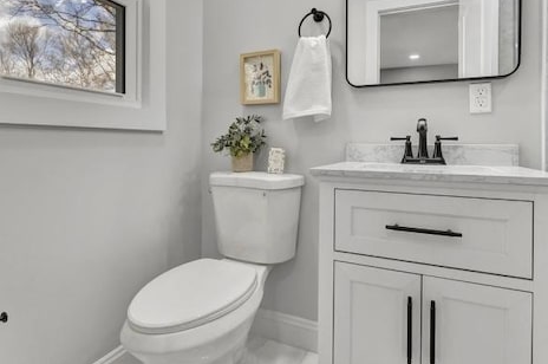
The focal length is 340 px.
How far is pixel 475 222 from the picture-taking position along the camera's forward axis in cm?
94

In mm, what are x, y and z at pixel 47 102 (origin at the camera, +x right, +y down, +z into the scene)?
(-762, -274, 1168)

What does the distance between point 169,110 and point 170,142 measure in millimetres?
159

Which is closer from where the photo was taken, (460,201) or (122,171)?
(460,201)

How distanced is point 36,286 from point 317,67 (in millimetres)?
1343

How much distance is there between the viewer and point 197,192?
193cm

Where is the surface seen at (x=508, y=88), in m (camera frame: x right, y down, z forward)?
(0.92, -0.37, 1.24)

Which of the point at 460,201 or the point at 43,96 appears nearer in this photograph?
the point at 460,201

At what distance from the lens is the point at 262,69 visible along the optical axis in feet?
5.58

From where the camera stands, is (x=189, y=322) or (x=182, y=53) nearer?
(x=189, y=322)

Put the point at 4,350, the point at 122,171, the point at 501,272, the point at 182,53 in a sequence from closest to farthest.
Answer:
the point at 501,272
the point at 4,350
the point at 122,171
the point at 182,53

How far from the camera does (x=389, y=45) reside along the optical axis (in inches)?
55.5

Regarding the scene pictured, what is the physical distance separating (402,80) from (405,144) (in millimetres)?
280

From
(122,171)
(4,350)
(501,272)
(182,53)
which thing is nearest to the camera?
(501,272)

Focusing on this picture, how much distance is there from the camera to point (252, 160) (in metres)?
1.71

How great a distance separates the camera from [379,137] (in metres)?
1.47

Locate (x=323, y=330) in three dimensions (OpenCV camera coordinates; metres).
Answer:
(0.17, 0.49, 1.17)

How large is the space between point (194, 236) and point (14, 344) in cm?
87

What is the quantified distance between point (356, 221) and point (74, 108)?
1.07m

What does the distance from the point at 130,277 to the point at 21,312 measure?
0.41 m

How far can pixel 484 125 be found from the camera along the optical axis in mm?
1290

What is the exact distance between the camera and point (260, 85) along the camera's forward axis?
5.61ft

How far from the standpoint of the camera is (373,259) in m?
1.08
